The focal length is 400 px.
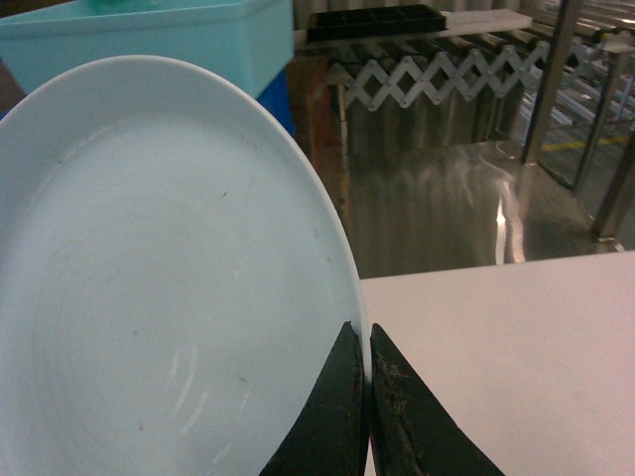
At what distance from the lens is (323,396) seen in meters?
0.07

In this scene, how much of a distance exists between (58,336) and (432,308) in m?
0.41

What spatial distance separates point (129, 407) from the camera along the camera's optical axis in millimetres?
130

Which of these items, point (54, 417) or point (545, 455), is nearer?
point (54, 417)

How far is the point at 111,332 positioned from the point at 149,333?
16mm

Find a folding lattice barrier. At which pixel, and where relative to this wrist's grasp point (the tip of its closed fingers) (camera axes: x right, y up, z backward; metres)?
(437, 74), offset (0.299, 0.491, -0.983)

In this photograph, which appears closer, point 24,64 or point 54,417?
point 54,417

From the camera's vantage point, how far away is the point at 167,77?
11.6cm

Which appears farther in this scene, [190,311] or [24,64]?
[24,64]

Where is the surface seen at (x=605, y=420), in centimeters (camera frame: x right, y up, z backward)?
(25.6, -15.9, -36.0)

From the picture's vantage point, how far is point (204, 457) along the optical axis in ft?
0.38

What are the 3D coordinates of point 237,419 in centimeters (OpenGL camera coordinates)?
(-2.5, -5.1, -11.6)

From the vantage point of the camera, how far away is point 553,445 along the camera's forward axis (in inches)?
13.75

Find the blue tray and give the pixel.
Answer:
(169, 42)

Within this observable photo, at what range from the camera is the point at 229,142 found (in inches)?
4.73

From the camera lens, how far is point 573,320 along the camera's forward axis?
1.450 ft

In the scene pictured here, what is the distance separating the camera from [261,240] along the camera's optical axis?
118 millimetres

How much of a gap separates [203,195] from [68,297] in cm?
6.5

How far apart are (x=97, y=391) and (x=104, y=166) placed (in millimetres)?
78
